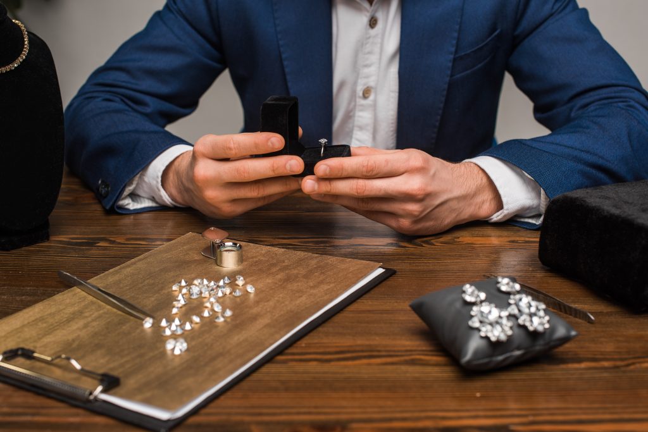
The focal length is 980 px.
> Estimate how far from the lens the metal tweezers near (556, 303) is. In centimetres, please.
72.8
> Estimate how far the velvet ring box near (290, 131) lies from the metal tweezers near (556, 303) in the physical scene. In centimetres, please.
27.5
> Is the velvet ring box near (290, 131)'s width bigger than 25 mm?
yes
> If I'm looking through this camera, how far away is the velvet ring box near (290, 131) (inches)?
33.5
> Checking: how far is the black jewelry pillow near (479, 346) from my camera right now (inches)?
24.7
